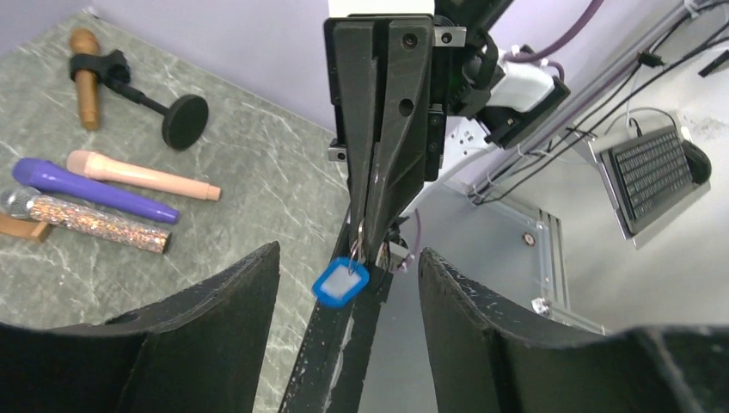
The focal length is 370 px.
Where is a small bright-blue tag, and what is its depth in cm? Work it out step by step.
Location: (340, 282)
Opposite edges: (325, 268), (354, 297)
Size in pixels = sqrt((354 - 325)**2 + (297 - 268)**2) = 41 px
Actual size ~ 2.2 cm
Depth = focal length * actual size / size in pixels = 370 * 2.2 / 41 = 19.9 cm
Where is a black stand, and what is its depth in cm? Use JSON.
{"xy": [185, 120], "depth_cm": 67.4}
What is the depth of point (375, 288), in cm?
71.5
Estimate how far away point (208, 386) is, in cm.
8.0
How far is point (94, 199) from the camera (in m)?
0.59
